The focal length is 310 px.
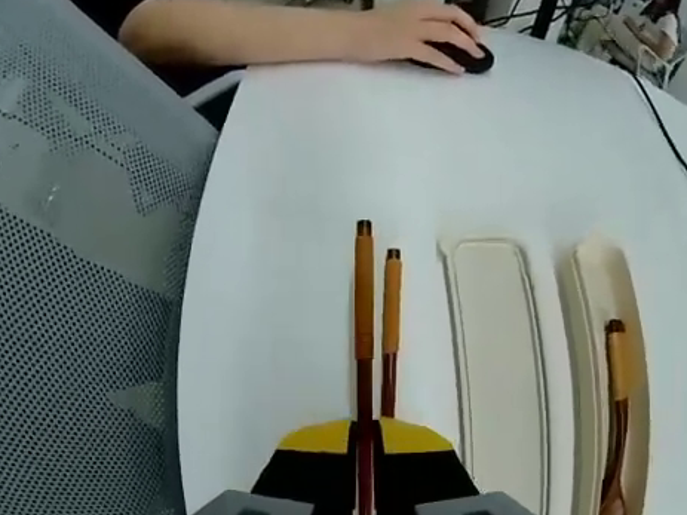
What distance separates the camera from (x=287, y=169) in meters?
0.222

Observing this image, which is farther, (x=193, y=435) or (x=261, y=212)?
(x=261, y=212)

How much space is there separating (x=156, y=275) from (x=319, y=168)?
5.64 inches

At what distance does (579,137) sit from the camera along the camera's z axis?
22.7 centimetres

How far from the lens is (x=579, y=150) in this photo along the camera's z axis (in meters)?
0.219

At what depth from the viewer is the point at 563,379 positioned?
145mm

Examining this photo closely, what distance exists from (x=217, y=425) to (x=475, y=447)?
0.147 m

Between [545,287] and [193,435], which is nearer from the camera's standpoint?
[193,435]

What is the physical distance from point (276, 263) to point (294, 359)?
0.060 meters

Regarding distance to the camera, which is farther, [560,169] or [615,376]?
[560,169]

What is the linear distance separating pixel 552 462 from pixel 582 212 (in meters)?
0.183

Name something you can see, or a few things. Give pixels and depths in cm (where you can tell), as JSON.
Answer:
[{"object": "cream cutlery case", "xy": [499, 364], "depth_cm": 15.5}, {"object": "white table", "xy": [313, 141], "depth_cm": 23.2}, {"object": "grey mesh chair", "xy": [31, 304]}, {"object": "orange handle", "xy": [362, 312]}]

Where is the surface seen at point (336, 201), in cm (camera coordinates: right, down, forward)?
(-0.5, -3.8, 20.7)

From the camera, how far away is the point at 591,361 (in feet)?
0.450

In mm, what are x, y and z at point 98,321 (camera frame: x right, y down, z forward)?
(-157, 37, 152)

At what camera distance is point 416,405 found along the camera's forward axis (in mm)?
150

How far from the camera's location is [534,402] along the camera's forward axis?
142 millimetres

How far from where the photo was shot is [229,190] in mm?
219
